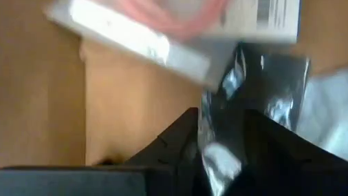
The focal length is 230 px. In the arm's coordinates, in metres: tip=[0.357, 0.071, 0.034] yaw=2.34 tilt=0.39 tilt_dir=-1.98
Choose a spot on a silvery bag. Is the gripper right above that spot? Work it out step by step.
Silvery bag: pixel (256, 86)
Spot straight below the gripper: (225, 107)
Gap right in the image ≈ 0.020 m
Gap up in the image ≈ 0.014 m
Image right, in the arm's axes = (cos(yaw), sin(yaw)) = (cos(2.34), sin(2.34)) = (-0.696, 0.718)
Image up, in the arm's axes = (-sin(yaw), cos(yaw)) = (-0.718, -0.696)
Move = gap right × image right + gap up × image up = 0.020 × (-0.696, 0.718) + 0.014 × (-0.718, -0.696) = (-0.024, 0.005) m
Target = tip + move = (0.357, 0.071) + (-0.024, 0.005) = (0.333, 0.076) m
Distance to move = √((-0.024)² + 0.005²) = 0.025 m
Lined up (within 0.02 m)? 0.025 ≥ 0.02, so no
